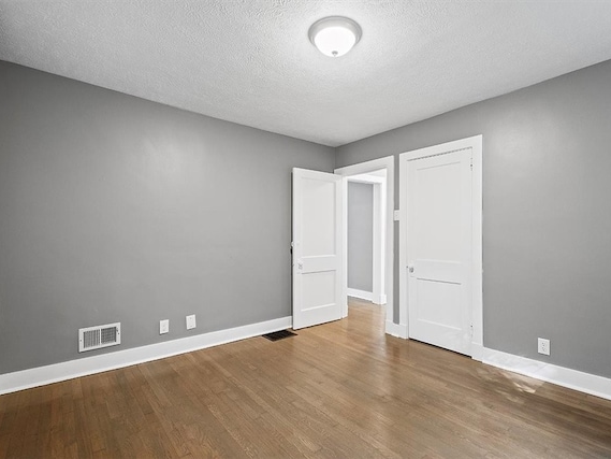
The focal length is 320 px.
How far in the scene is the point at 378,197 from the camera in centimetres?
604

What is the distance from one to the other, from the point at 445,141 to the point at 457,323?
198 cm

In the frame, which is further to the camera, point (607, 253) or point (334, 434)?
point (607, 253)

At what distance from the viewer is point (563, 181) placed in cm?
267

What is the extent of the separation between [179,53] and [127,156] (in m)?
1.24

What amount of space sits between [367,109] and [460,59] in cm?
111

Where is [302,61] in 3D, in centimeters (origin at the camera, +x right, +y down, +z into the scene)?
(-2, -131, 250)

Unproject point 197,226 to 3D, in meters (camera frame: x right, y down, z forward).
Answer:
(-1.20, -0.04, 3.60)

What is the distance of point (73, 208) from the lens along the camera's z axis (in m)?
2.89

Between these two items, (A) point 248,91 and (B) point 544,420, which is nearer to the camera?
(B) point 544,420

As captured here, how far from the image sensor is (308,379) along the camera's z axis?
9.20 feet

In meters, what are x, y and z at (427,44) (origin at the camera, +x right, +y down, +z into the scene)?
(0.87, -1.31, 2.25)

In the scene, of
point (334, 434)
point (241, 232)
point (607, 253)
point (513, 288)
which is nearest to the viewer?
point (334, 434)

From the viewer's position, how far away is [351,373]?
2924 mm

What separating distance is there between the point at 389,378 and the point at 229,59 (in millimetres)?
2966

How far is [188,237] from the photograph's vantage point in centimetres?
353

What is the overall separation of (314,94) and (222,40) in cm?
106

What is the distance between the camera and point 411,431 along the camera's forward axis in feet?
6.73

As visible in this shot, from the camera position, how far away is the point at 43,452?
192 cm

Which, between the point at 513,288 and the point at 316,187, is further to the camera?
the point at 316,187

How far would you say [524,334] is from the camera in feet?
9.44

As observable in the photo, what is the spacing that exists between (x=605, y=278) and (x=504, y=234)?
0.80 meters

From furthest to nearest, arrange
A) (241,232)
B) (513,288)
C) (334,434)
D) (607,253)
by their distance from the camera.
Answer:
(241,232) → (513,288) → (607,253) → (334,434)
